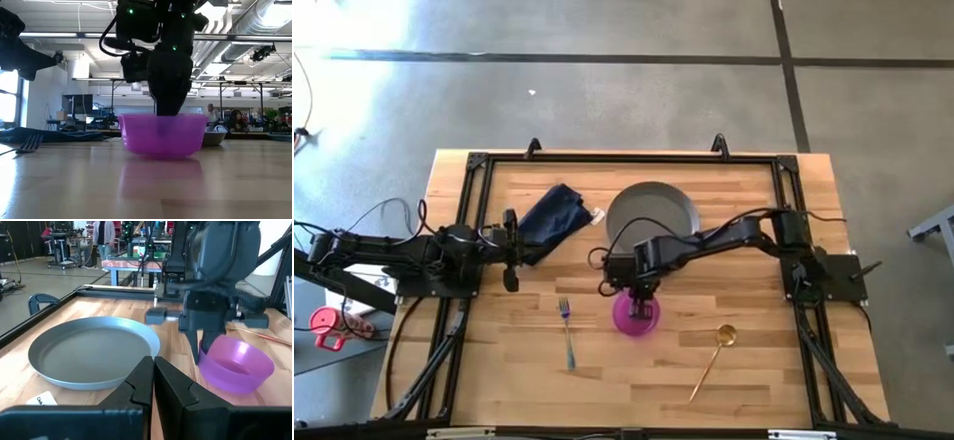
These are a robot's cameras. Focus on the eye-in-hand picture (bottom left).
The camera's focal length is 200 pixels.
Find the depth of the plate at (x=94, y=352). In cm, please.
41.5 cm

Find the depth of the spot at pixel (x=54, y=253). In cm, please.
485.7 cm

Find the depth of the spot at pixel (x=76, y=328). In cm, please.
49.0 cm

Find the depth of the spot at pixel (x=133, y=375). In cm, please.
7.9 cm

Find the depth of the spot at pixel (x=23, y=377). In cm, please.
33.6 cm

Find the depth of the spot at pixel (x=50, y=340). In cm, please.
43.4 cm

